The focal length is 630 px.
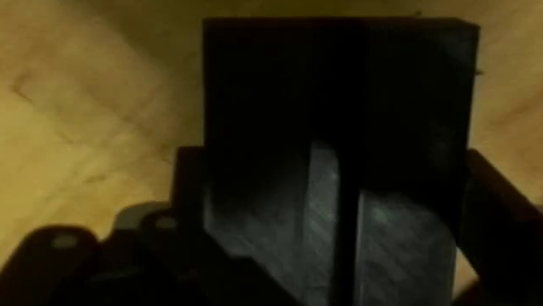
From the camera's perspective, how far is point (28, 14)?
0.212m

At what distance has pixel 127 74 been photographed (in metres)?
0.229

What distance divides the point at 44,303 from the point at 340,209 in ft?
0.278

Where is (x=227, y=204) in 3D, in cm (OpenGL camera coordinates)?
(-1.1, -1.2, -15.3)

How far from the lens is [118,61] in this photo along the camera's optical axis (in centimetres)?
22.6

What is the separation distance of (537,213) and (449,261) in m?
0.033

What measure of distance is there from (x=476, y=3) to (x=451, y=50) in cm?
9.9

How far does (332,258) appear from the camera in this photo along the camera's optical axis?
16.6 centimetres

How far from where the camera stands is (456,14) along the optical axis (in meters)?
0.233

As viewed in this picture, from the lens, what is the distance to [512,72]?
250 mm

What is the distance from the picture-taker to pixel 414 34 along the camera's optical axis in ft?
0.467

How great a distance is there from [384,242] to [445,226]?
1.5 cm

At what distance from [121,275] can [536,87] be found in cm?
19.8

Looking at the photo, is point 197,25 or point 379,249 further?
point 197,25

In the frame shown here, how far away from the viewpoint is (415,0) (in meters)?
0.228

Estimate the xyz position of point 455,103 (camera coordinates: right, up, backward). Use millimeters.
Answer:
(42, 12, -150)

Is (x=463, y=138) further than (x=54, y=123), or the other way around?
(x=54, y=123)

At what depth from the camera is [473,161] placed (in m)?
0.160

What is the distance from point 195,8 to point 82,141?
0.071 meters

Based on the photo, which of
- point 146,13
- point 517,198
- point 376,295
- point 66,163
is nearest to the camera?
point 517,198

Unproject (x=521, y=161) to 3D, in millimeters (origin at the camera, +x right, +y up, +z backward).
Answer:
(103, -3, -273)

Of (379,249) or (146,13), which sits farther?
(146,13)

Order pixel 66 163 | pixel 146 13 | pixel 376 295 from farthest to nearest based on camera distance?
pixel 66 163, pixel 146 13, pixel 376 295
